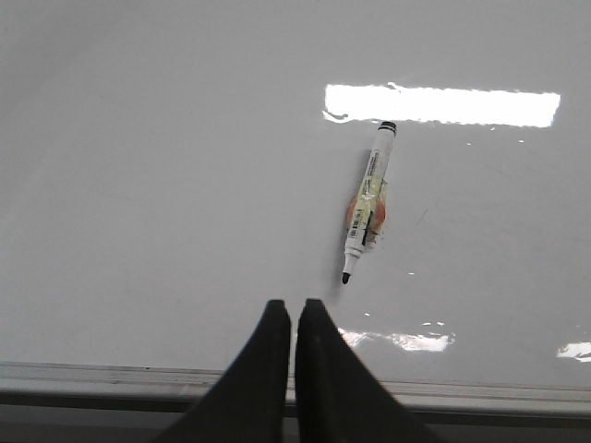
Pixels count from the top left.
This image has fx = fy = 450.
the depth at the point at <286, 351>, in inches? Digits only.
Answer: 3.4
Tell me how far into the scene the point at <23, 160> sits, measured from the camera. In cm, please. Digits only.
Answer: 36.6
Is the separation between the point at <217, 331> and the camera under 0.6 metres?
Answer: yes
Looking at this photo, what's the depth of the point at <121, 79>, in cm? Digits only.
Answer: 39.8
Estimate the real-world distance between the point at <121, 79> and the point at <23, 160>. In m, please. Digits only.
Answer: 0.103
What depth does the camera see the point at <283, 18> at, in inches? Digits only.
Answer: 17.1
